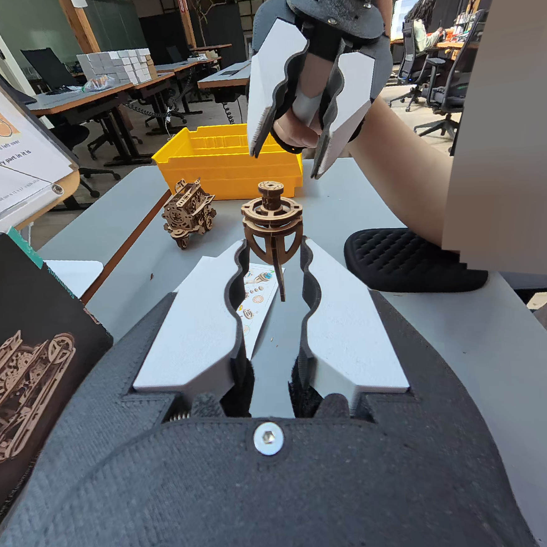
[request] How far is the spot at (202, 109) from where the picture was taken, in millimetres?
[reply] 4740
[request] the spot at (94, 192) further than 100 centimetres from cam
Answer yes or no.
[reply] Yes
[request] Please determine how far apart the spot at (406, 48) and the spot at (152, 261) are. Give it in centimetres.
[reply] 483.4
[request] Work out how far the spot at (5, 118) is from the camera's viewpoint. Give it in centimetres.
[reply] 29.4
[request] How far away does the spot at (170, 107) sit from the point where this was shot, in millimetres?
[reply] 3647
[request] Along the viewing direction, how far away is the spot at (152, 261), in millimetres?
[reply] 421
